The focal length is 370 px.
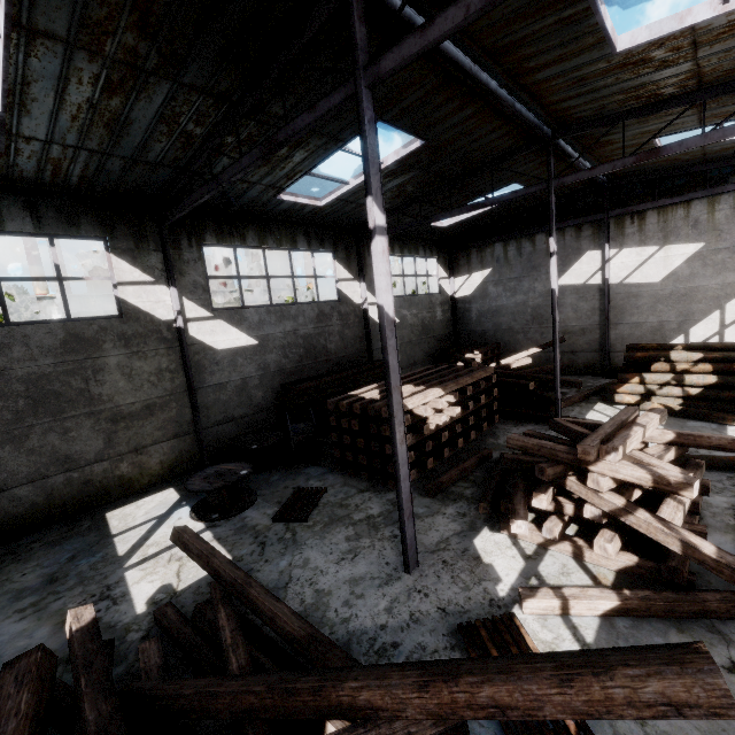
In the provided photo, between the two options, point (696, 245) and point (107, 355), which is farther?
point (696, 245)

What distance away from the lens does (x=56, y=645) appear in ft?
17.4

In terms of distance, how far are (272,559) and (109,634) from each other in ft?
8.13

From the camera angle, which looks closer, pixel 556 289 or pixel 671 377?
pixel 556 289

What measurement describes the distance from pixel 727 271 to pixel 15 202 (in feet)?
74.0

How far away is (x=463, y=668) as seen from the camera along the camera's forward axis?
244 cm

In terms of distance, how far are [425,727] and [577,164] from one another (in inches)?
613

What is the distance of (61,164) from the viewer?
7.84m

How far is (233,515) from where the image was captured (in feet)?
27.5

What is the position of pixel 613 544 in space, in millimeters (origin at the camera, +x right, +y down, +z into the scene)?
(3723, 2682, 5555)

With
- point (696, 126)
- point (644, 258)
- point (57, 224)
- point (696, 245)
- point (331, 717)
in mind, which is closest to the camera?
point (331, 717)

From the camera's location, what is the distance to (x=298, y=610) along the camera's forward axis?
5.48 m

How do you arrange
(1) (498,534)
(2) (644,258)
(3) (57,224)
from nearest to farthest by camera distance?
1. (1) (498,534)
2. (3) (57,224)
3. (2) (644,258)

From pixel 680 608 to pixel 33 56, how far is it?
1152 cm

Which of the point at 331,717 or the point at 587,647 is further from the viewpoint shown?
the point at 587,647

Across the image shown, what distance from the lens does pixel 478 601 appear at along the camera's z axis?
17.4ft

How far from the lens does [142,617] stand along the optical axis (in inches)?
224

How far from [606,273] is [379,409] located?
13990mm

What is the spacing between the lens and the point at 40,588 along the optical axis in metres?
6.62

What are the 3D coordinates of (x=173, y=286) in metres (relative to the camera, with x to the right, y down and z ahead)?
(-5.54, -2.32, 10.52)

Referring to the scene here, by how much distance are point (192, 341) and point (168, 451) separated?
3.32m

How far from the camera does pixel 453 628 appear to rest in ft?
16.0

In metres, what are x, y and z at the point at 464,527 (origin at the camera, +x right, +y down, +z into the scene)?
(1.86, 3.07, 7.04)
